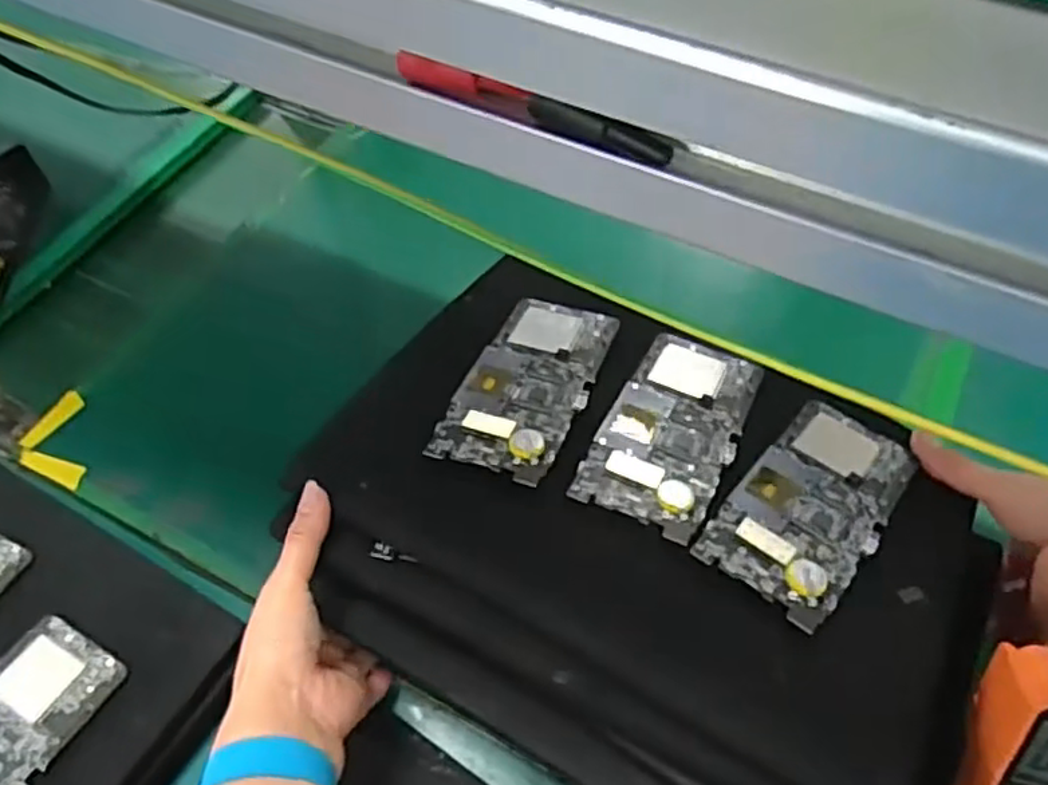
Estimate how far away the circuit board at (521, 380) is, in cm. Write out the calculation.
Endpoints: (574, 308), (481, 467)
True size ≈ 11.5 cm
Size in pixels = √((574 - 481)² + (467 - 308)²) = 184 px
Focal length ≈ 800 px
Depth = focal length × true size / size in pixels = 800 × 11.5 / 184 = 50.0 cm
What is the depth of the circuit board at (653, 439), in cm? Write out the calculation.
Endpoints: (712, 349), (628, 516)
True size ≈ 11.2 cm
Size in pixels = √((712 - 628)² + (516 - 349)²) = 187 px
Depth = focal length × true size / size in pixels = 800 × 11.2 / 187 = 47.9 cm
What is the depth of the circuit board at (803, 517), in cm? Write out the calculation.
Endpoints: (866, 428), (755, 591)
True size ≈ 11.1 cm
Size in pixels = √((866 - 755)² + (591 - 428)²) = 197 px
Depth = focal length × true size / size in pixels = 800 × 11.1 / 197 = 45.1 cm
